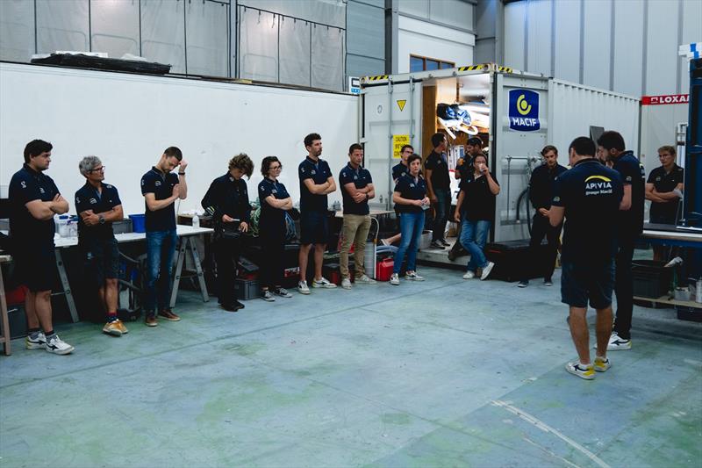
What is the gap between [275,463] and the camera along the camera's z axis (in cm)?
348

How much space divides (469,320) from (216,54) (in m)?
8.36

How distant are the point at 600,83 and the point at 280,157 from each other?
34.7 feet

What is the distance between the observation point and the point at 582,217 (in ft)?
15.4

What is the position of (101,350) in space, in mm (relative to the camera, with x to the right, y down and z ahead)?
(-2061, 964, 5613)

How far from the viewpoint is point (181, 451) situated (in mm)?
3617

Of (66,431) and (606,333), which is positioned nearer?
(66,431)

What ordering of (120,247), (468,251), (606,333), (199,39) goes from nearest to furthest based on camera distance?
(606,333) → (120,247) → (468,251) → (199,39)

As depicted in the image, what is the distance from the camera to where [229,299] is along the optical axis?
711 centimetres

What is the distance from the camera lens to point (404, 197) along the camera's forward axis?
27.7 ft

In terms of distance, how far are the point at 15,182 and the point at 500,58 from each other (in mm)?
15692

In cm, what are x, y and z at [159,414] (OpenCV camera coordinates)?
(-117, 111, 416)

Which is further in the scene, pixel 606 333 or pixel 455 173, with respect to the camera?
pixel 455 173

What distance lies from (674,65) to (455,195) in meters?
7.84

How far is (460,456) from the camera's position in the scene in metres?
3.57

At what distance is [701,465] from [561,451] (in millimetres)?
690

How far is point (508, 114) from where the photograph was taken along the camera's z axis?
908cm

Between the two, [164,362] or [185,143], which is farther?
[185,143]

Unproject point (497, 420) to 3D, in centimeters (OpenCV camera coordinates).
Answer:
(88, 112, 409)

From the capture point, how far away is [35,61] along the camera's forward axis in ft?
24.6

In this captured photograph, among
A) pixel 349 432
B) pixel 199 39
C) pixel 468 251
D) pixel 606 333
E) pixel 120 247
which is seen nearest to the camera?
pixel 349 432

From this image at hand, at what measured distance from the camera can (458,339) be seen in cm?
597

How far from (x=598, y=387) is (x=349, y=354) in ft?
6.23
